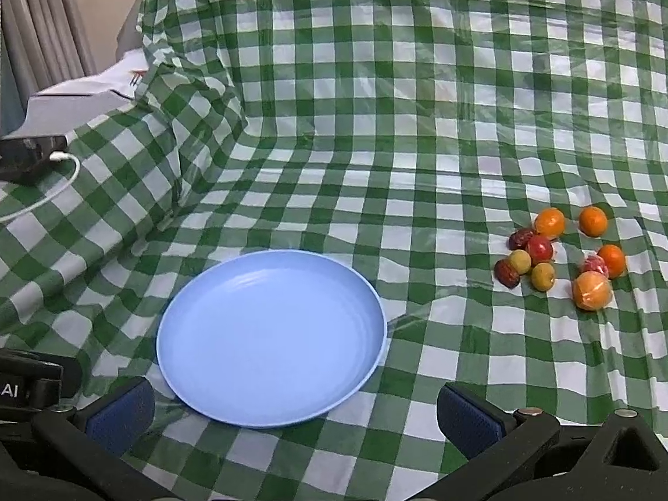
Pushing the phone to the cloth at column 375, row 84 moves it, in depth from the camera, farther
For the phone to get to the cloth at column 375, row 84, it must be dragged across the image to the right.
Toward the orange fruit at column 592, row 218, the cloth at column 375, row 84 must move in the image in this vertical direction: down.
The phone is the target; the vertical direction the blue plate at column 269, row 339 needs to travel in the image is up.
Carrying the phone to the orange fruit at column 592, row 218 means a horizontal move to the right in the frame.
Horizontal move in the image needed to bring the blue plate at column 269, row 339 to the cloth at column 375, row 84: right.
